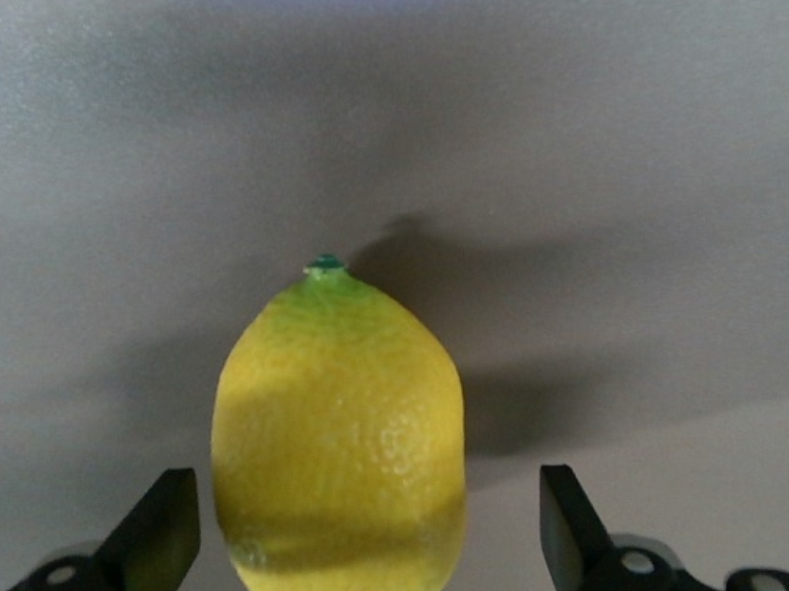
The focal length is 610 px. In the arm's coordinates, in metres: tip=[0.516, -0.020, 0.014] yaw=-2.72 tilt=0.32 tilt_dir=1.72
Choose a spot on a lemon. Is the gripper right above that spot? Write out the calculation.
Lemon: pixel (341, 442)
Going straight down, the gripper lands at: (370, 477)
Offset right in the image: about -0.001 m
Offset up in the image: about 0.034 m
Image right, in the arm's axes = (cos(yaw), sin(yaw)) = (cos(-2.72), sin(-2.72)) = (-0.912, -0.409)
Image up, in the arm's axes = (-sin(yaw), cos(yaw)) = (0.409, -0.912)
Move = offset right * image right + offset up * image up = -0.001 * (-0.912, -0.409) + 0.034 * (0.409, -0.912) = (0.015, -0.031) m
Target = tip + move = (0.516, -0.020) + (0.015, -0.031) = (0.531, -0.051) m
Length of the move = sqrt(0.015^2 + (-0.031)^2) = 0.034 m
Lined up (within 0.02 m)? 0.034 >= 0.02, so no
